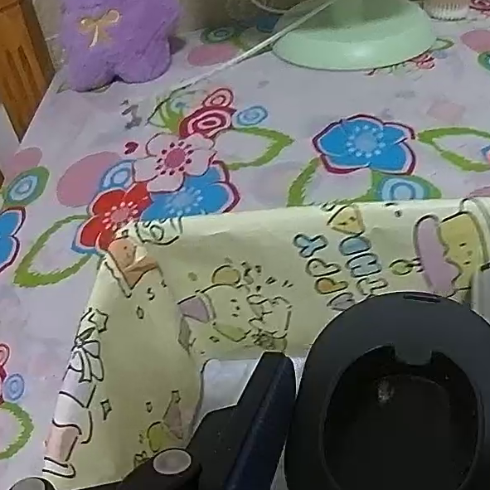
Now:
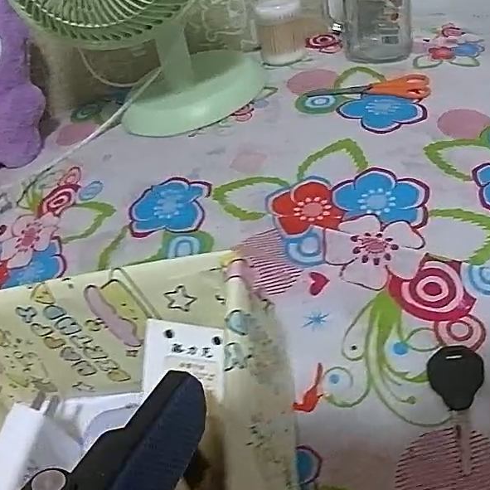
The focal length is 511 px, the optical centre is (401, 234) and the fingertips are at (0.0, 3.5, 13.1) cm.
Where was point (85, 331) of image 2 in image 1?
[384, 273]
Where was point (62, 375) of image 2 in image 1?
[309, 329]
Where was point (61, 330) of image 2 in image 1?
[352, 270]
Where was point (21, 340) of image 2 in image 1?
[274, 280]
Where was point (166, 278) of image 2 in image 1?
out of view
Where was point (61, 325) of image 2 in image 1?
[355, 263]
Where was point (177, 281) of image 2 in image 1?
out of view
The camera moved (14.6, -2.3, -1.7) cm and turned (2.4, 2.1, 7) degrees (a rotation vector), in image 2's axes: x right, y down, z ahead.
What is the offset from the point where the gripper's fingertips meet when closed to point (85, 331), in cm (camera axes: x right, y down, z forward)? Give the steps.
In image 1: (384, 273)
Lens distortion: too large to triangulate
Depth ≈ 21.6 cm
Right of the camera ≈ -15.7 cm
Down from the camera ≈ 4.8 cm
From the fingertips = (right, down, depth) - fingertips = (-15.7, 4.8, 21.6) - (0.0, 3.5, 13.1) = (-15.7, 1.3, 8.5) cm
If I closed now, would that point be between the fingertips? no
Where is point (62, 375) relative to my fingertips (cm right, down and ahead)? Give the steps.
In image 1: (309, 329)
Lens distortion: too large to triangulate
Depth ≈ 22.9 cm
Right of the camera ≈ -18.7 cm
Down from the camera ≈ 7.8 cm
From the fingertips = (right, down, depth) - fingertips = (-18.7, 7.8, 22.9) - (0.0, 3.5, 13.1) = (-18.7, 4.3, 9.8) cm
If I closed now, would that point be between the fingertips? no
